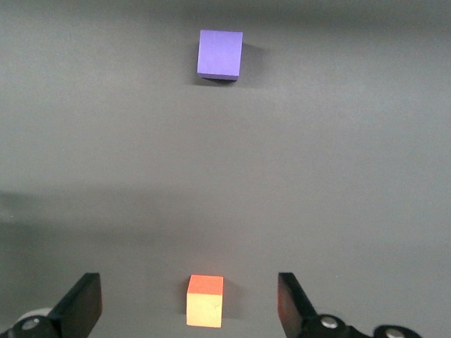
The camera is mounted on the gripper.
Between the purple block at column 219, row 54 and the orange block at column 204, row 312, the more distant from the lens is the orange block.
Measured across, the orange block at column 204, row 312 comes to 2.3 in.
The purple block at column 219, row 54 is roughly 2.4 in across.
